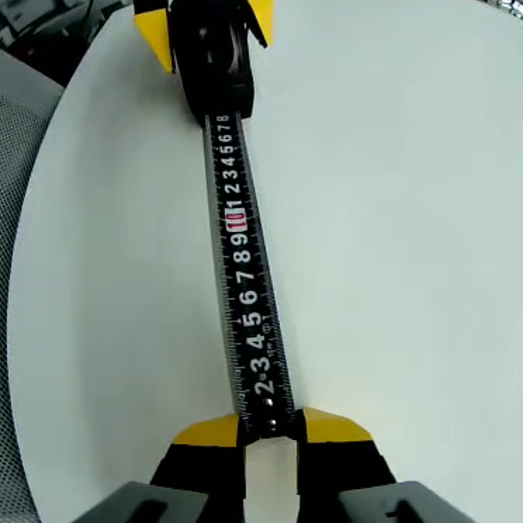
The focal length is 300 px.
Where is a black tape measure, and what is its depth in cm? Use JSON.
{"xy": [256, 354], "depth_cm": 12.2}
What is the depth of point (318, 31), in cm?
22.2
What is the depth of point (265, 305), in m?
0.130
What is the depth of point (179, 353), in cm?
13.7
